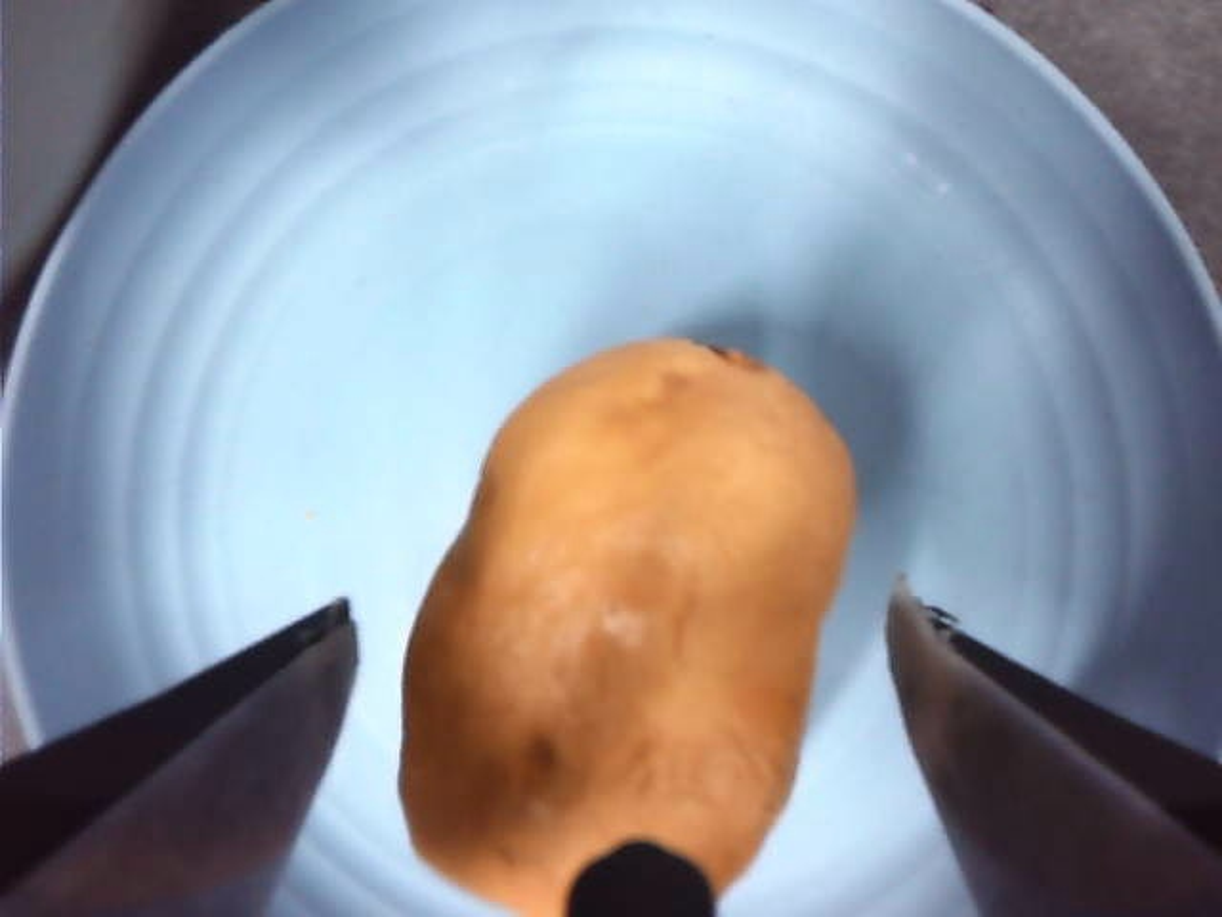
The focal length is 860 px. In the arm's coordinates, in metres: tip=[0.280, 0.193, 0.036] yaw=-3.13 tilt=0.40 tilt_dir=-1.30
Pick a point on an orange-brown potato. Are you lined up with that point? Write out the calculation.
Orange-brown potato: at (608, 673)
Going straight down, the gripper lands at: (625, 622)
Gap right in the image ≈ 0.001 m
Gap up in the image ≈ -0.001 m
Image right, in the arm's axes = (cos(yaw), sin(yaw)) = (cos(-3.13), sin(-3.13)) = (-1.000, -0.012)
Image up, in the arm's axes = (-sin(yaw), cos(yaw)) = (0.012, -1.000)
Move = gap right · image right + gap up · image up = 0.001 · (-1.000, -0.012) + (-0.001) · (0.012, -1.000) = (-0.001, 0.001) m
New position = tip + move = (0.280, 0.193) + (-0.001, 0.001) = (0.279, 0.194) m
Length of the move = √((-0.001)² + 0.001²) = 0.001 m
Lined up (within 0.02 m)? 0.001 < 0.02, so yes
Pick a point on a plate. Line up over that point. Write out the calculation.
Plate: at (384, 211)
Going straight down, the gripper lands at: (625, 622)
Gap right in the image ≈ -0.045 m
Gap up in the image ≈ 0.069 m
Image right, in the arm's axes = (cos(yaw), sin(yaw)) = (cos(-3.13), sin(-3.13)) = (-1.000, -0.012)
Image up, in the arm's axes = (-sin(yaw), cos(yaw)) = (0.012, -1.000)
Move = gap right · image right + gap up · image up = -0.045 · (-1.000, -0.012) + 0.069 · (0.012, -1.000) = (0.046, -0.068) m
New position = tip + move = (0.280, 0.193) + (0.046, -0.068) = (0.326, 0.125) m
Length of the move = √(0.046² + (-0.068)²) = 0.082 m
Lined up before moving (within 0.02 m)? 0.082 ≥ 0.02, so no
